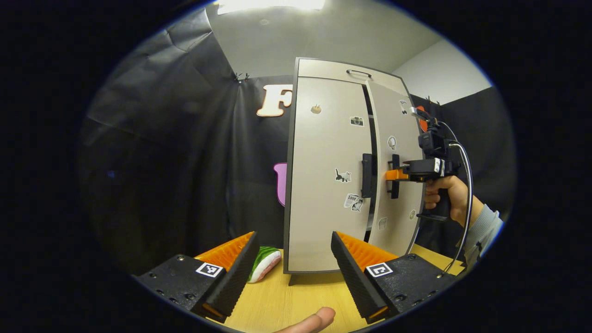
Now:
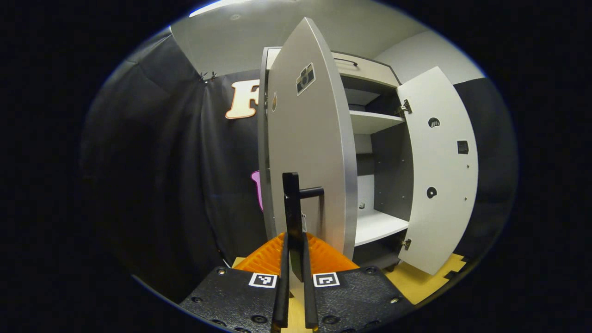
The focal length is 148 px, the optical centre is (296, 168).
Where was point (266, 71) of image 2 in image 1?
[297, 78]
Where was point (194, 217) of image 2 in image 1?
[214, 199]
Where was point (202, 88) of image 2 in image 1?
[236, 87]
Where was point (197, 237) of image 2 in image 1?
[212, 219]
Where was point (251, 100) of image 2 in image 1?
[280, 102]
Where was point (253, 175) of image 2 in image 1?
[276, 167]
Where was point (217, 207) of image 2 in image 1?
[237, 194]
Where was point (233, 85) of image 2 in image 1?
[264, 87]
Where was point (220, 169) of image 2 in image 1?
[246, 159]
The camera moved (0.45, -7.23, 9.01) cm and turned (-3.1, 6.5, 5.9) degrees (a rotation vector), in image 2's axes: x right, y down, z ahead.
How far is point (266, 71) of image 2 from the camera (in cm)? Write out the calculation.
Match in image 1: (297, 78)
Lens distortion: too large to triangulate
Depth ≈ 33.7 cm
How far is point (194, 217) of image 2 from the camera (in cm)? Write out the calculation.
Match in image 1: (214, 199)
Lens distortion: too large to triangulate
Depth ≈ 58.3 cm
